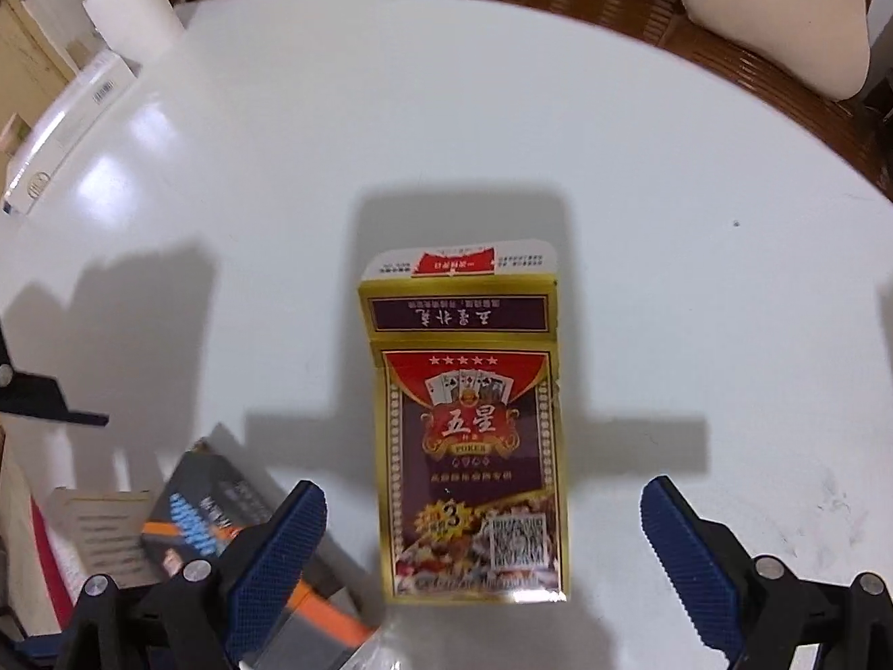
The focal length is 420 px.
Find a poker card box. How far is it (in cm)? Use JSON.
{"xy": [469, 451], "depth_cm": 12.4}
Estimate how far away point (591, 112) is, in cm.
17.9
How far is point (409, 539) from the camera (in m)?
0.118
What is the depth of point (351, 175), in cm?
17.2
